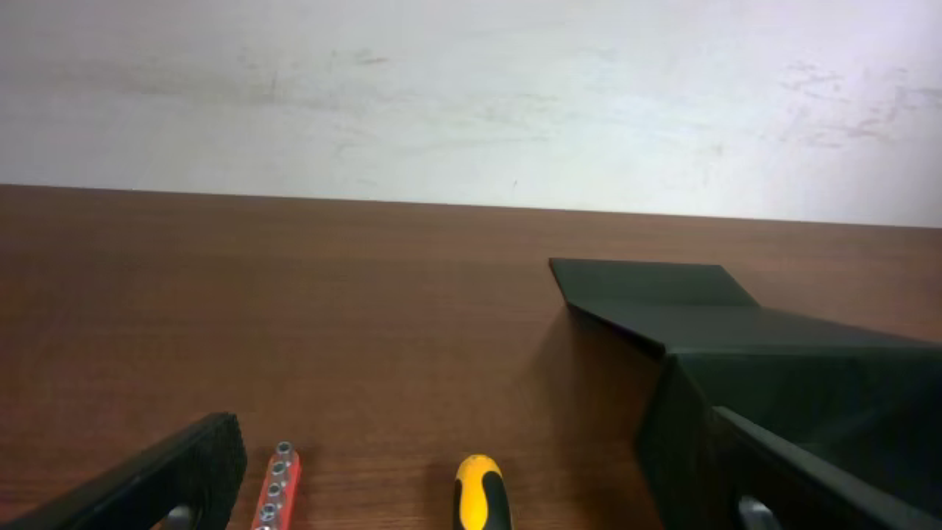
1. nearest to the jaws — the red bit holder at column 283, row 473 or the yellow-black screwdriver at column 482, row 505?
the yellow-black screwdriver
